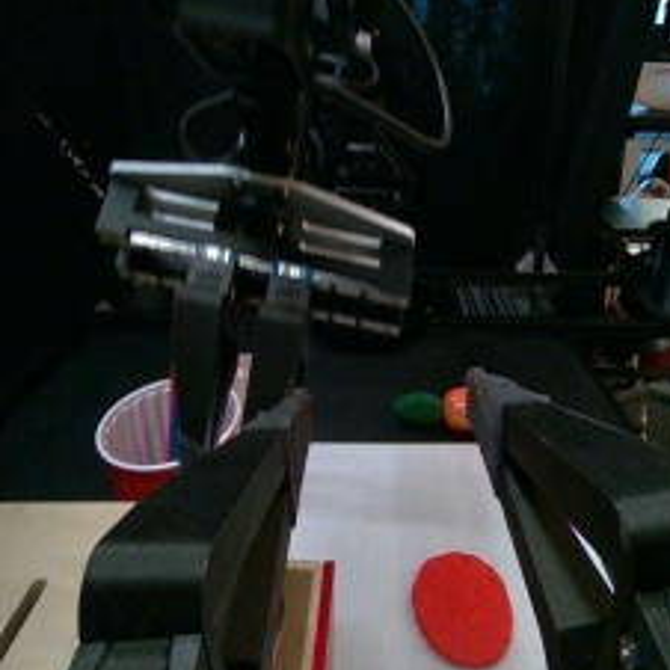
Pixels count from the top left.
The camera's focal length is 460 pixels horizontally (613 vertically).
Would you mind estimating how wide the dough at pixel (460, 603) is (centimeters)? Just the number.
8.0
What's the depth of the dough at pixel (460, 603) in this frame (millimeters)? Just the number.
383
